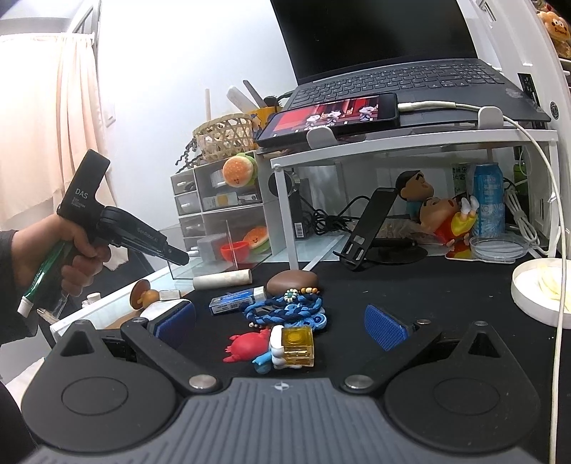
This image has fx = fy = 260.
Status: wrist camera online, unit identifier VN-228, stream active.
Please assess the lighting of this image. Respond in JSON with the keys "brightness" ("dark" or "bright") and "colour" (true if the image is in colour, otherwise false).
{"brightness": "bright", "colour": true}

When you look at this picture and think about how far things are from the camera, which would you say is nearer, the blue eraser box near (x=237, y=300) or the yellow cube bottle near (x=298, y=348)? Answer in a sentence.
In the depth comparison of the blue eraser box near (x=237, y=300) and the yellow cube bottle near (x=298, y=348), the closer one is the yellow cube bottle.

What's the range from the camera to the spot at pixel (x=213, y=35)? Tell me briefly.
The depth of the spot at pixel (x=213, y=35) is 561 mm.

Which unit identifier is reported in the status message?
VN-228

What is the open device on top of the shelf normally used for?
Computing tasks, such as typing and browsing

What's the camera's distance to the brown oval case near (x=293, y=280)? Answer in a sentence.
The estimated depth of the brown oval case near (x=293, y=280) from the camera is 270 mm.

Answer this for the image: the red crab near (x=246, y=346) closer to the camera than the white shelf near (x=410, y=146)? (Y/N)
Y

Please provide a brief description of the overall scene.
The photograph shows a cluttered desk with a dark surface, on which several small colourful items are lying. A white shelf stands on the desk with a laptop on top of it, and small drawers and a woven basket are visible behind. At the left, a person's hand is holding a dark device, and black gripper fingers with blue inner surfaces appear in the foreground.

